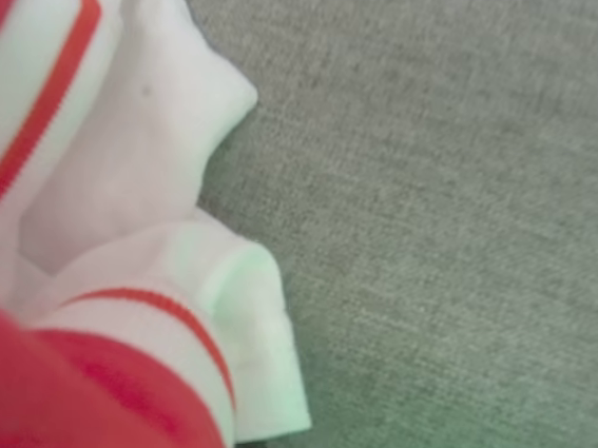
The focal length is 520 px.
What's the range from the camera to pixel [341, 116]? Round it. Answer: 11 cm.
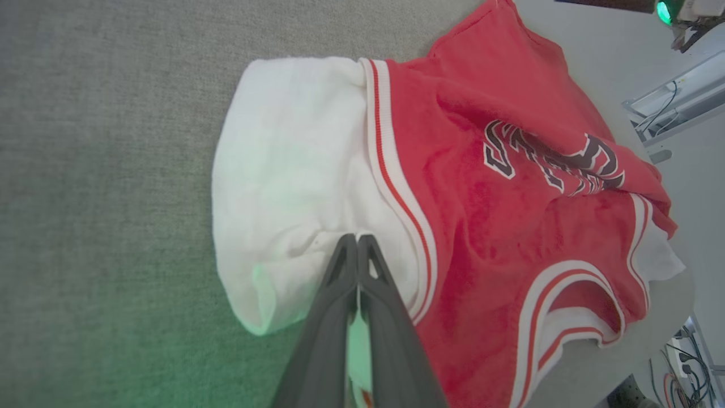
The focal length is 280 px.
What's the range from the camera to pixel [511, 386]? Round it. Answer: 13 cm.
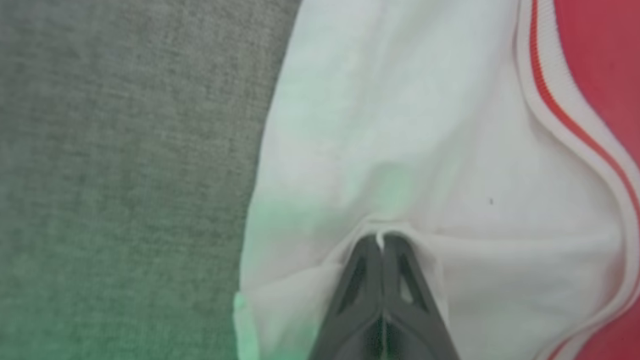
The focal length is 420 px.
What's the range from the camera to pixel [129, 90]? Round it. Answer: 9 cm.
